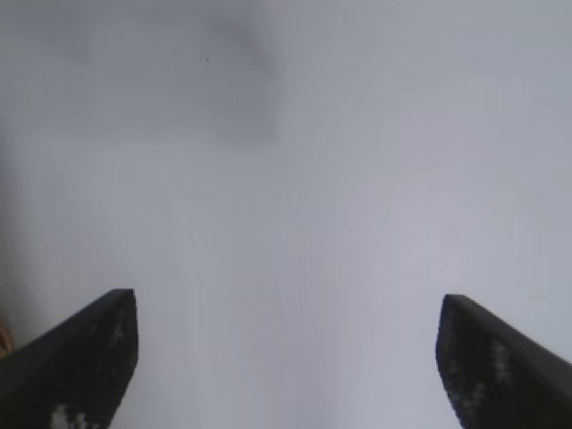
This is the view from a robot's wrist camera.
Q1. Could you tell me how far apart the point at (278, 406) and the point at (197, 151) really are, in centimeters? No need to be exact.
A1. around 17 cm

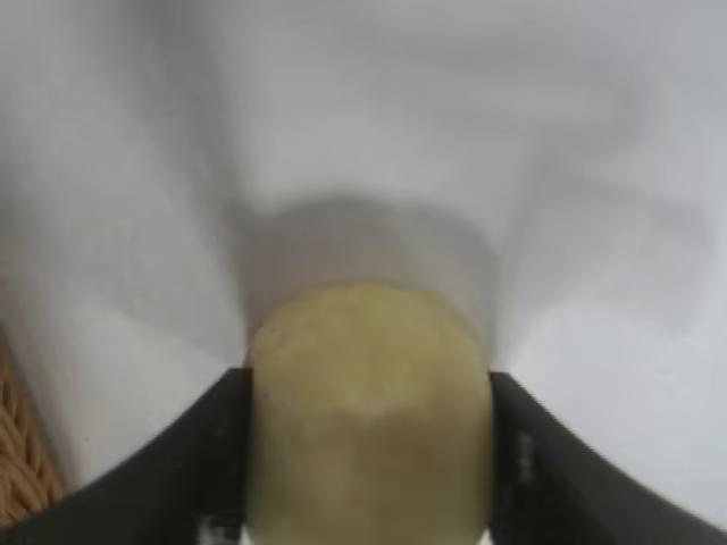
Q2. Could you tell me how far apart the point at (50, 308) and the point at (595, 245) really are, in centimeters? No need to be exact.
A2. around 13 cm

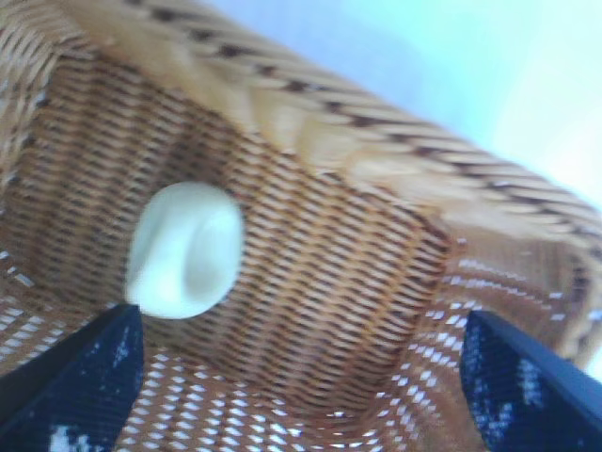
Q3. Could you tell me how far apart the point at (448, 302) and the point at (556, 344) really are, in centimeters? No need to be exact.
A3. around 7 cm

